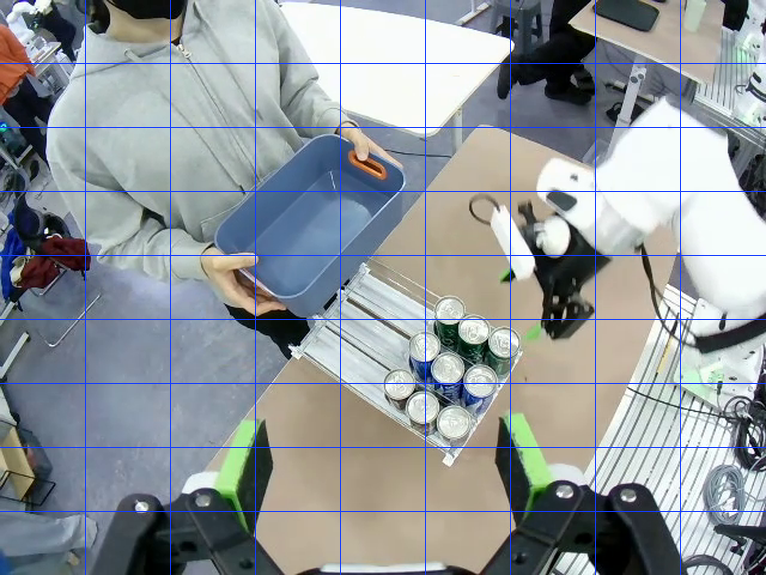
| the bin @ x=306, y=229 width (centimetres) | 27.3 |
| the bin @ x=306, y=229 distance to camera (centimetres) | 74.6 |
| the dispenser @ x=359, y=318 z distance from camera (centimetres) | 86.5 |
